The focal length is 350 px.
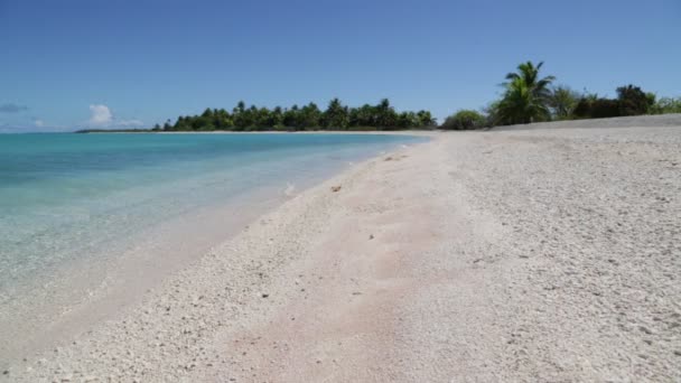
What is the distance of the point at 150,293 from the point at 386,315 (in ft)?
9.20

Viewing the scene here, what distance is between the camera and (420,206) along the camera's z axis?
5566 millimetres

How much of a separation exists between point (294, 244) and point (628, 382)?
12.8ft

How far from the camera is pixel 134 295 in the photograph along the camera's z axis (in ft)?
13.1

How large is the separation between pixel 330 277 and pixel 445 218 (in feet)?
6.22

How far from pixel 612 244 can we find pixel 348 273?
7.97 feet

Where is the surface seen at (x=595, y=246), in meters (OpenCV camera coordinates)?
(2.30, 0.50, 3.17)

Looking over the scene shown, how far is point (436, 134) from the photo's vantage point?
154 ft

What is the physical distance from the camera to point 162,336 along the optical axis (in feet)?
9.93

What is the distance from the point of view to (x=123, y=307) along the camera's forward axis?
146 inches

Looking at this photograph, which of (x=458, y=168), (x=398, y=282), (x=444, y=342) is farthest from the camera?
(x=458, y=168)

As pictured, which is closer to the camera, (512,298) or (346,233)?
(512,298)

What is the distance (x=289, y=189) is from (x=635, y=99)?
37161 mm

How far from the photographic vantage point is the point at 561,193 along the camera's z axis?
5.11 m

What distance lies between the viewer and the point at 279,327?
2.85 metres

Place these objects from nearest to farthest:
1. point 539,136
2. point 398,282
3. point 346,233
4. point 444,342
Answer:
point 444,342 < point 398,282 < point 346,233 < point 539,136

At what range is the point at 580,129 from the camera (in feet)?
64.7

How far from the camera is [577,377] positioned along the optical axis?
5.76 ft

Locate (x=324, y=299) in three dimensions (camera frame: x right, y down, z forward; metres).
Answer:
(-0.15, 0.98, 3.19)

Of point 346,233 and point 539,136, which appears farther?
point 539,136

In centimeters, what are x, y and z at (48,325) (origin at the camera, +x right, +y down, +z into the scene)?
(-285, 131, 342)

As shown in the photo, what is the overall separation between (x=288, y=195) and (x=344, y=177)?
3.10 meters

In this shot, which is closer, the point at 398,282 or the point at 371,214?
the point at 398,282
